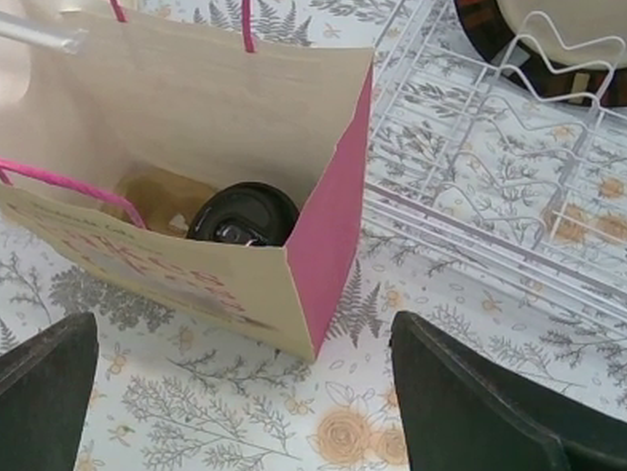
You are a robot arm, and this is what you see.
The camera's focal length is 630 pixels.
In this image, the bag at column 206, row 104 sits on the gripper's left.
Seen from the camera, the bag lies at a depth of 0.390 meters.
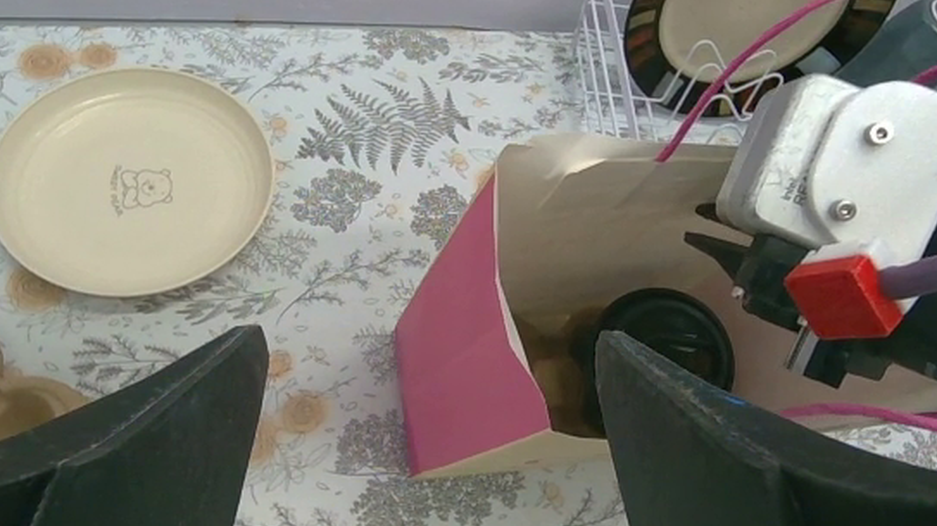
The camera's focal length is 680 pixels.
In this image, the cream plate at column 128, row 181 sits on the gripper's left.
Seen from the camera, the cream plate at column 128, row 181 lies at a depth of 0.509 meters.
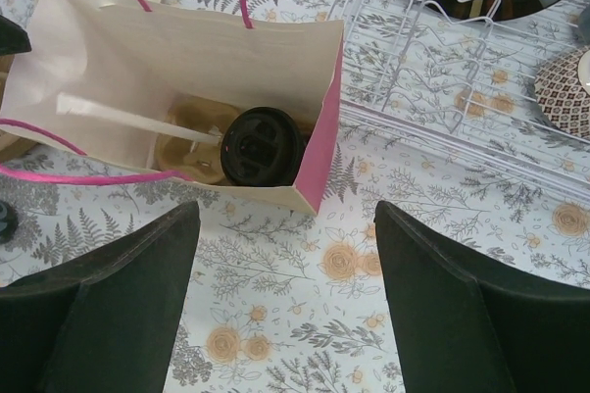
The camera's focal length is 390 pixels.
In this image, the bag at column 105, row 50 sits on the gripper's left.
Seen from the camera, the bag at column 105, row 50 lies at a depth of 0.323 meters.
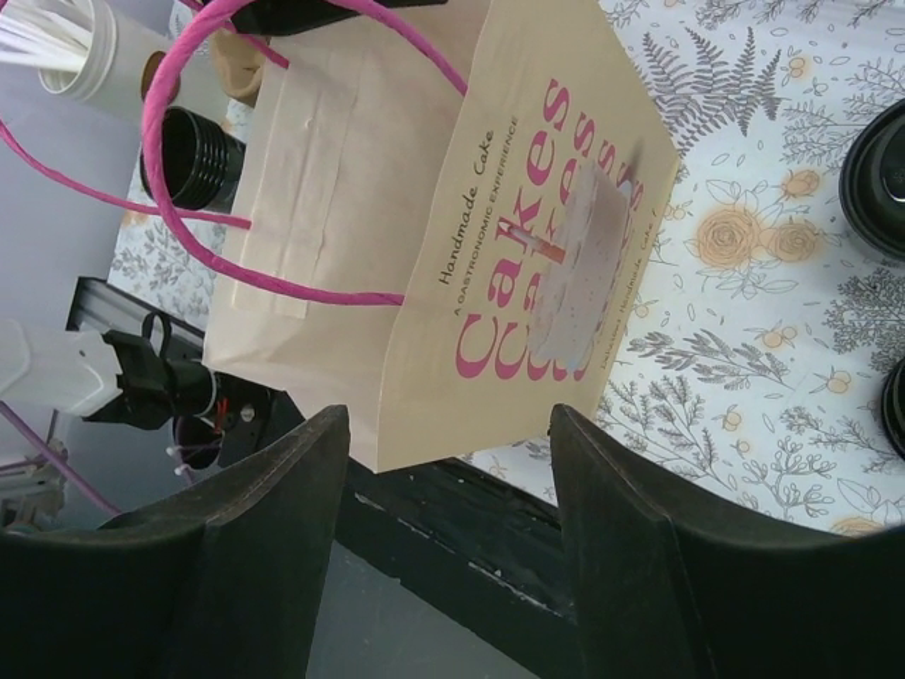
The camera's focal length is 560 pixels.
In this image, the tan paper bag at column 506, row 204 sits on the gripper's right.
Seen from the camera, the tan paper bag at column 506, row 204 lies at a depth of 0.226 meters.
